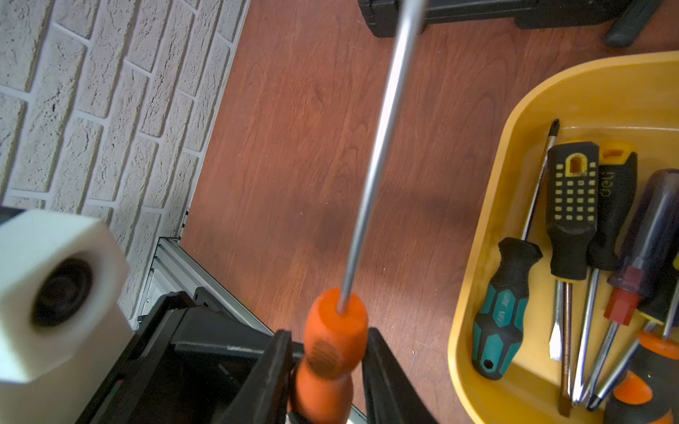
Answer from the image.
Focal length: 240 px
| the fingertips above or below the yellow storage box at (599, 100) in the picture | below |
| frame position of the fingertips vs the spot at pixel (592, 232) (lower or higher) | lower |
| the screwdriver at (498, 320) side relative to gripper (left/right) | right |
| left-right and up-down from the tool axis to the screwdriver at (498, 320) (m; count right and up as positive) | [+0.132, -0.068] |
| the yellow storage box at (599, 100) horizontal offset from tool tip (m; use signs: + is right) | +0.200 |
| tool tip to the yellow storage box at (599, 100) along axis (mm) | 130 |
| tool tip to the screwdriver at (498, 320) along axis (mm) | 69 |
